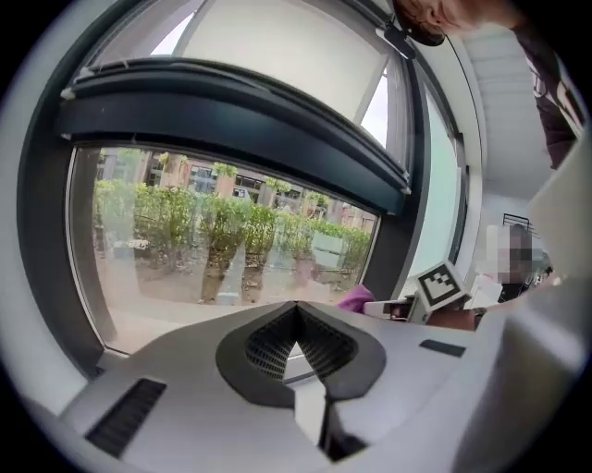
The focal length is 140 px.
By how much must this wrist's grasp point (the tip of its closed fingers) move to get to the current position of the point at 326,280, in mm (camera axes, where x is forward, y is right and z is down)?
(290, 86, 82)

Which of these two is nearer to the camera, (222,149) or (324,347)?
(324,347)

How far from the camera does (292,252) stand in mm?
337

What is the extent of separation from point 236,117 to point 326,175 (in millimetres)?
163

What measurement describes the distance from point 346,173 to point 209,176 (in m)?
0.258

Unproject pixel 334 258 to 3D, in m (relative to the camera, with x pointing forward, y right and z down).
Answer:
(0.391, 0.112, 0.067)

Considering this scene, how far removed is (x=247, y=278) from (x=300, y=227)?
17.3cm

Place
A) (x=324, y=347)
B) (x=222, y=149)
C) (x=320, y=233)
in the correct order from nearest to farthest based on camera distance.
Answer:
(x=324, y=347), (x=222, y=149), (x=320, y=233)

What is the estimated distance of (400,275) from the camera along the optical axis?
0.347 metres

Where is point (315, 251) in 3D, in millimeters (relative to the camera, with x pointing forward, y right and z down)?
(362, 54, 44)

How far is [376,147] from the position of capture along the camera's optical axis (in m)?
0.236

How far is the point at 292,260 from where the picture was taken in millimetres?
341

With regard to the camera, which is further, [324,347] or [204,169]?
[204,169]

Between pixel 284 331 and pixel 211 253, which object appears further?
pixel 211 253

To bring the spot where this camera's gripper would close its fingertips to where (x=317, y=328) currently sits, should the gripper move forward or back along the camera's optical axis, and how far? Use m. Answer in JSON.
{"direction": "back", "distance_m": 0.032}

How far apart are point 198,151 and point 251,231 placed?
180 millimetres

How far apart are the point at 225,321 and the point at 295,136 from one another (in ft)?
0.774

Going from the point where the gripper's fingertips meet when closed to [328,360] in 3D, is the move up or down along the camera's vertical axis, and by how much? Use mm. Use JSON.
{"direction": "down", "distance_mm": 23}

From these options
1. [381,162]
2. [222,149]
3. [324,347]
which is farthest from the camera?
[381,162]

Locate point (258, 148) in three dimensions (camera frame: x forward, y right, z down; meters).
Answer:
(0.172, -0.051, -0.120)

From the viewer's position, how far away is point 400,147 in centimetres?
32.4

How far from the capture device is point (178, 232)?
23.2 centimetres

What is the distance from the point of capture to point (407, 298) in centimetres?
18.6

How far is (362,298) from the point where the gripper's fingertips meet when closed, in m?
0.222

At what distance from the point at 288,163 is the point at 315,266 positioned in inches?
10.64

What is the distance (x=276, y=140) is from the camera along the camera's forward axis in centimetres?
17.7

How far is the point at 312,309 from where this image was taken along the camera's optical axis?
92 mm
